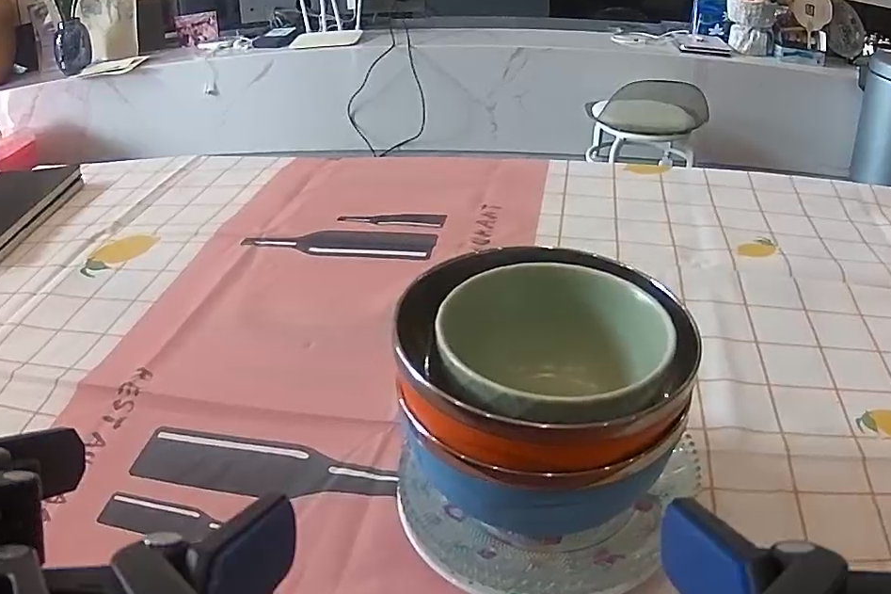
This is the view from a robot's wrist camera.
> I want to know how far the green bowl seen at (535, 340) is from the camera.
around 31.9 cm
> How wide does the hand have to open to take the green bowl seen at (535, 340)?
around 10.0 cm
